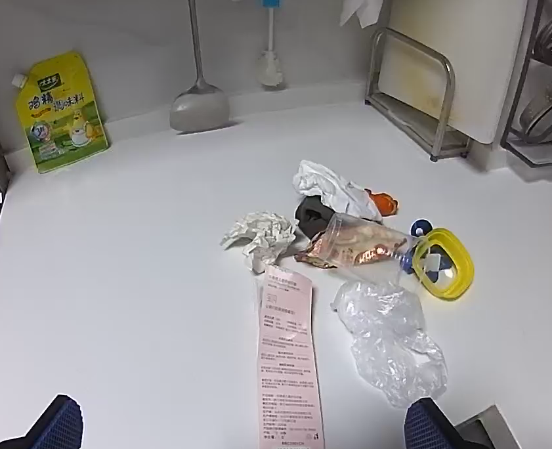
Tell me the distance from the viewpoint to the yellow-green pouch. Not visible? Then just say 'not visible'.

~550mm

What's the distance from my viewpoint to the spot at (x=137, y=49)?

~561mm

Locate a crumpled white tissue and estimate the distance from the camera (mm). Not visible? Then just say 'not visible'.

(x=261, y=235), 395mm

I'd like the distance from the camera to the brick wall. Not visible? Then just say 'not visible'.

not visible

